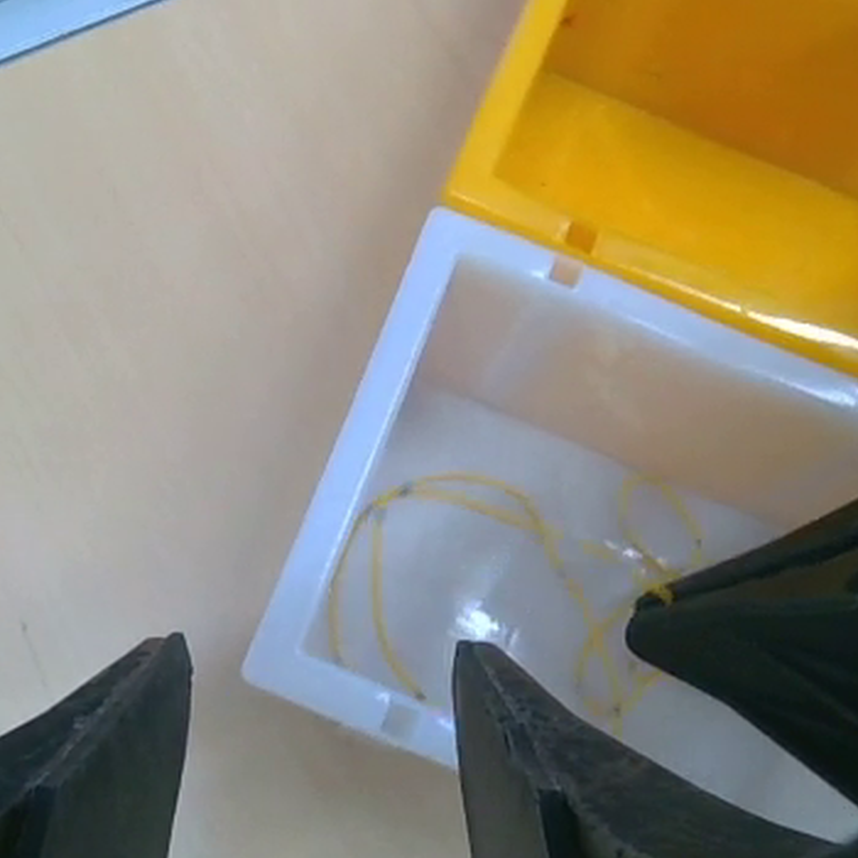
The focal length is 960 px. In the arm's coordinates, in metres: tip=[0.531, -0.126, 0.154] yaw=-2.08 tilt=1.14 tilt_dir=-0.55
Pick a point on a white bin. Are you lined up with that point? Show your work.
White bin: at (557, 442)
Spot straight below the gripper: (305, 694)
Error right in the image ~ 0.080 m
Error up in the image ~ 0.085 m
Image right, in the arm's axes = (cos(yaw), sin(yaw)) = (cos(-2.08), sin(-2.08)) = (-0.487, -0.873)
Image up, in the arm's axes = (-sin(yaw), cos(yaw)) = (0.873, -0.487)
Move = error right * image right + error up * image up = 0.080 * (-0.487, -0.873) + 0.085 * (0.873, -0.487) = (0.035, -0.111) m
Target = tip + move = (0.531, -0.126) + (0.035, -0.111) = (0.566, -0.237) m
Distance to move = sqrt(0.035**2 + (-0.111)**2) = 0.116 m
Lined up (within 0.02 m)? 0.116 >= 0.02, so no
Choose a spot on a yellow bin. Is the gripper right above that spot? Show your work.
Yellow bin: at (815, 145)
Spot straight below the gripper: (305, 694)
Error right in the image ~ 0.165 m
Error up in the image ~ 0.182 m
Image right, in the arm's axes = (cos(yaw), sin(yaw)) = (cos(-2.08), sin(-2.08)) = (-0.487, -0.873)
Image up, in the arm's axes = (-sin(yaw), cos(yaw)) = (0.873, -0.487)
Move = error right * image right + error up * image up = 0.165 * (-0.487, -0.873) + 0.182 * (0.873, -0.487) = (0.079, -0.233) m
Target = tip + move = (0.531, -0.126) + (0.079, -0.233) = (0.610, -0.359) m
Distance to move = sqrt(0.079**2 + (-0.233)**2) = 0.246 m
Lined up (within 0.02 m)? 0.246 >= 0.02, so no
